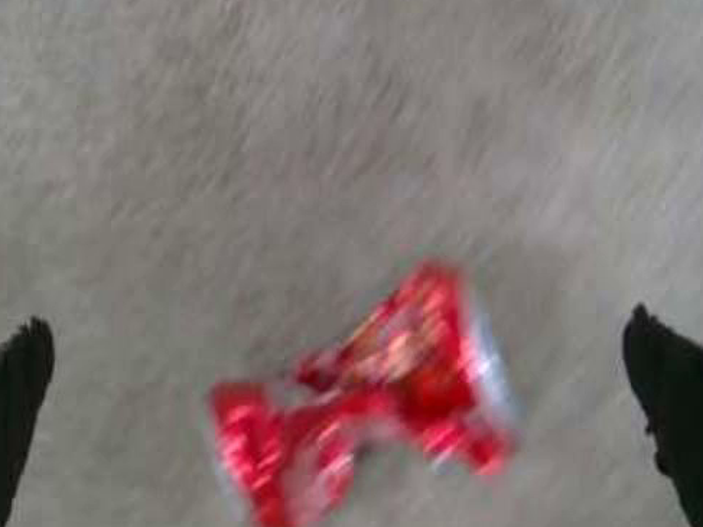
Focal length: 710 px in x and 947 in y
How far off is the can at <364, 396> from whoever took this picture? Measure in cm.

27.2 centimeters

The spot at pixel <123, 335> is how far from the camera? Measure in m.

0.335 meters

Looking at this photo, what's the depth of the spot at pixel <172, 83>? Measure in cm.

35.4 centimeters

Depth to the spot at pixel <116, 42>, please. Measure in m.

0.366 meters

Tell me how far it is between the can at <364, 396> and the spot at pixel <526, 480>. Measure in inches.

2.9 inches

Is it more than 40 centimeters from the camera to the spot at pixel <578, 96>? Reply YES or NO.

NO

